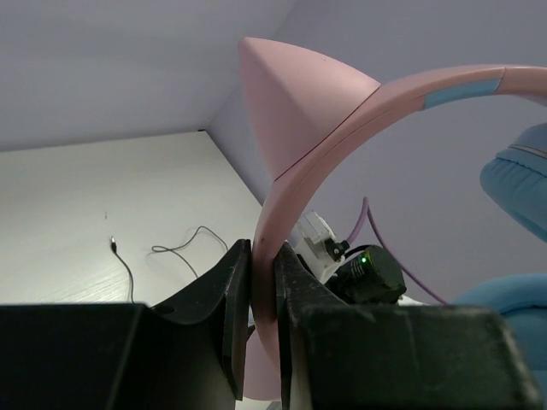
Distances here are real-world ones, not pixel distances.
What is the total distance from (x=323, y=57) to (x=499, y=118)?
0.720m

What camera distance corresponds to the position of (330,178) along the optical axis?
2.975 ft

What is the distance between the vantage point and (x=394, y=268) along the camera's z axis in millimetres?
424

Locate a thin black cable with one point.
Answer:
(171, 249)

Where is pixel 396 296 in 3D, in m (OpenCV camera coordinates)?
(0.155, 0.112, 0.429)

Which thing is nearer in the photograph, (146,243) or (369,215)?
(146,243)

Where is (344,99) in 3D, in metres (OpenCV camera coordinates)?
(0.022, -0.035, 0.107)

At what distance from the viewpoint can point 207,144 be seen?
1.043 metres

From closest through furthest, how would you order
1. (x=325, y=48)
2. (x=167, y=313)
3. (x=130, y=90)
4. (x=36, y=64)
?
(x=167, y=313) → (x=36, y=64) → (x=130, y=90) → (x=325, y=48)

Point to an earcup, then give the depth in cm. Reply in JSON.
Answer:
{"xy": [521, 184], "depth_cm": 12.2}

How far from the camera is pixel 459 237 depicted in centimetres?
77.5

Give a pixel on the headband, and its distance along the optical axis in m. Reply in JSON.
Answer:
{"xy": [342, 111], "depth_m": 0.106}

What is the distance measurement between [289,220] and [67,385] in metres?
0.092

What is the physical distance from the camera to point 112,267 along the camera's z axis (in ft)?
2.083

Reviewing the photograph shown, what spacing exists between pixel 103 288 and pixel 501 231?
821mm

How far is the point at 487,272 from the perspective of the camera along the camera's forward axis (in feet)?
2.506

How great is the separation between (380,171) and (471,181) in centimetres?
20.0

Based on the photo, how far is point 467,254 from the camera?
2.544 ft

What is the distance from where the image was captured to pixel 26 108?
58.9 cm

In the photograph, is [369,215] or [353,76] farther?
[369,215]
